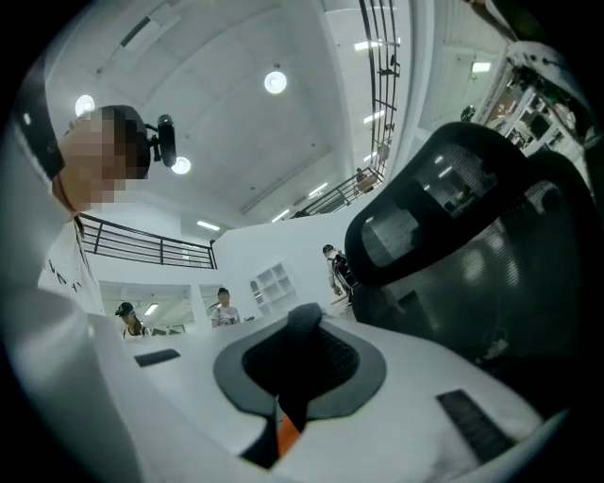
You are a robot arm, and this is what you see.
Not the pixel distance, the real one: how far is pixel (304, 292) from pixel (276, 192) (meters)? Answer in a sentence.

It's about 5.43 meters.

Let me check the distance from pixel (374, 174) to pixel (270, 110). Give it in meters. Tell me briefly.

About 4.02 meters, straight-line.

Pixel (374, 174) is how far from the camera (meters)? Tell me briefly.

About 4.39 meters from the camera.

